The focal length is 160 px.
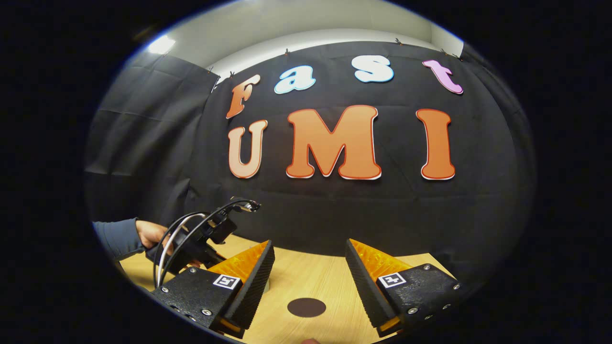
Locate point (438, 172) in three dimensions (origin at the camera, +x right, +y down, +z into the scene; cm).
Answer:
(44.0, -1.7, 37.3)

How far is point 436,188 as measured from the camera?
377 mm

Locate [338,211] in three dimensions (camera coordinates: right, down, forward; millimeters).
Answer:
(110, 140, 515)

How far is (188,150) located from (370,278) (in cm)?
117.9

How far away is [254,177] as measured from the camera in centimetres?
66.4

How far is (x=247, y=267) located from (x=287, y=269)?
43.4cm

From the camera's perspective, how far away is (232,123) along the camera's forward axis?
29.78 inches

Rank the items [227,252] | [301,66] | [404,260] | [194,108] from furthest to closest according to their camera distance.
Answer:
[194,108] > [301,66] > [227,252] > [404,260]

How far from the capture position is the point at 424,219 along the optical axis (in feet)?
1.287

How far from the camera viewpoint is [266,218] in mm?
631

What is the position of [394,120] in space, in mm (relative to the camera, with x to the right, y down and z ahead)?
(302, -223, 433)

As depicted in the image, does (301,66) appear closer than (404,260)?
No

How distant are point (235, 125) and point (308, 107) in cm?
44.2

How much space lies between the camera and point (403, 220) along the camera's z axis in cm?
42.5

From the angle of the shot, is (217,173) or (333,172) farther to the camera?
(217,173)

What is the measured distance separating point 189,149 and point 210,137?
21.9 centimetres

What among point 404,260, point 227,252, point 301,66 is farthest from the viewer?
point 301,66

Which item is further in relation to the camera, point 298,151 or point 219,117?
point 219,117

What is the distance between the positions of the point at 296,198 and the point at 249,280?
0.501 m

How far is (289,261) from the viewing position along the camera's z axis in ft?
1.620

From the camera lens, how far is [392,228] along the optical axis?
43.9cm

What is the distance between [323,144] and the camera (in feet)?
1.766

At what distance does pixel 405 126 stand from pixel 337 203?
391mm
